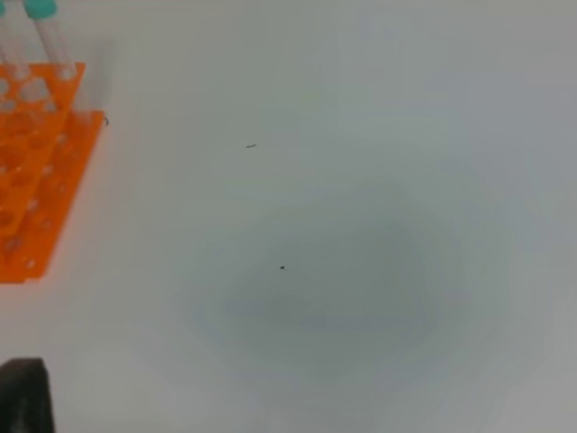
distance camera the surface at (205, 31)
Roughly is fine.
~0.54 m
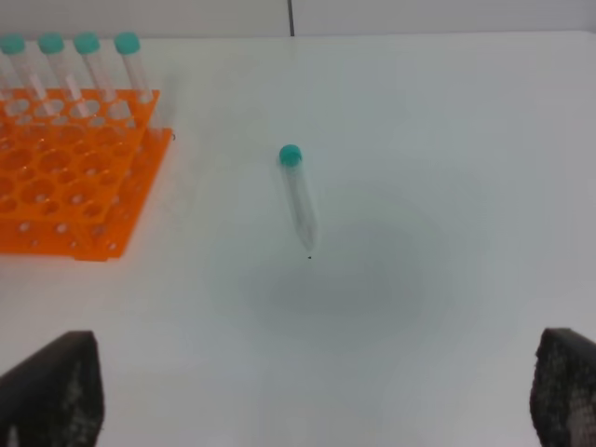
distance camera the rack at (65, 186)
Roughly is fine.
~0.38 m
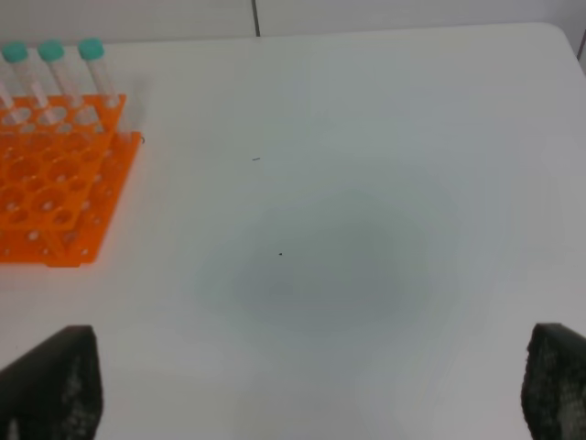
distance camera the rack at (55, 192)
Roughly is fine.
~0.38 m
